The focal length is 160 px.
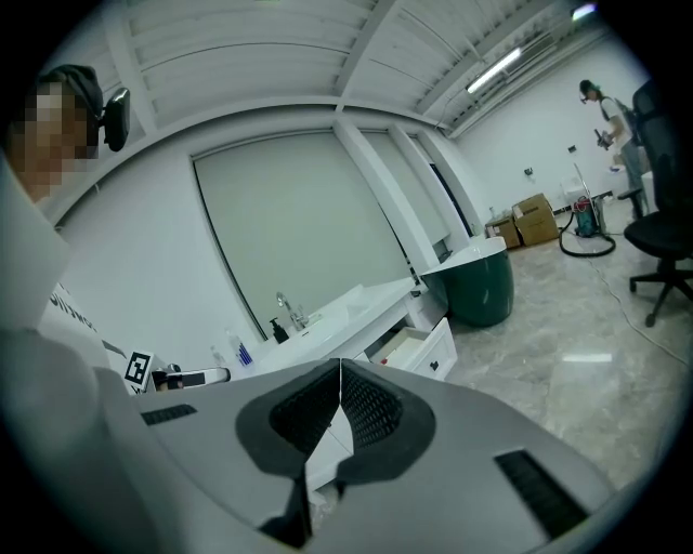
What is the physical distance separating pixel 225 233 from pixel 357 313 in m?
1.084

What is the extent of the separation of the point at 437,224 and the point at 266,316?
7.342 feet

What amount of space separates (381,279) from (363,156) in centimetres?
129.9

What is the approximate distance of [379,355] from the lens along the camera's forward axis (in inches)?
26.78

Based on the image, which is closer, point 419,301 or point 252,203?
point 252,203

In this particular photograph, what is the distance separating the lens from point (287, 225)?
3.978 ft

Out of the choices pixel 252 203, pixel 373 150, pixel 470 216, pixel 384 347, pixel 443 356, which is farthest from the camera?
pixel 470 216

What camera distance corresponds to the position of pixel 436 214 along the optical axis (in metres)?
2.001

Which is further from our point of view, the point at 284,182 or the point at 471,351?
the point at 284,182

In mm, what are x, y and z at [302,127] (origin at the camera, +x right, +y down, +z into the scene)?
(-458, -1605, 1349)

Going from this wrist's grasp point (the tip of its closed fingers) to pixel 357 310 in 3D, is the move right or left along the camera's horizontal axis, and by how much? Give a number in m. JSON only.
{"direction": "right", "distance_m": 0.072}

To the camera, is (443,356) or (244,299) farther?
(244,299)

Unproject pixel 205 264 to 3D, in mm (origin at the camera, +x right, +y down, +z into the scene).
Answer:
(-836, -74, 795)

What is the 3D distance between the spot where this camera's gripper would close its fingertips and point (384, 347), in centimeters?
68.0

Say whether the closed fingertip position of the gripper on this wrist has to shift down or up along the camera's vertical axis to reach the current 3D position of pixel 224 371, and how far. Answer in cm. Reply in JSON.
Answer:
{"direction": "down", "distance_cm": 10.5}

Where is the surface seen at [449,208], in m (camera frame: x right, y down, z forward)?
(1.405, -0.926, 1.883)

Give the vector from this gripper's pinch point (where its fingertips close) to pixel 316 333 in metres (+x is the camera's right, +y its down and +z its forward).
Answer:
(-0.147, 0.253, 0.735)

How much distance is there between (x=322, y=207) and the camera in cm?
135.9

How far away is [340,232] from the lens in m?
1.395

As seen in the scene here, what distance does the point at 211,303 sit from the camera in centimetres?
78.0

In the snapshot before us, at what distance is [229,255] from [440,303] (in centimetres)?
188.0

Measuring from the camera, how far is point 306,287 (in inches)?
47.67

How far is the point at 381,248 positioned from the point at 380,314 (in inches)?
41.26

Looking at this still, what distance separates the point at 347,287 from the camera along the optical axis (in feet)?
4.418

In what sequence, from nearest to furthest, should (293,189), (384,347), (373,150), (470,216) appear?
(384,347) < (293,189) < (373,150) < (470,216)

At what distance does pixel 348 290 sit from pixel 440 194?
6.056 ft

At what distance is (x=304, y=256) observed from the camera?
1.237 m
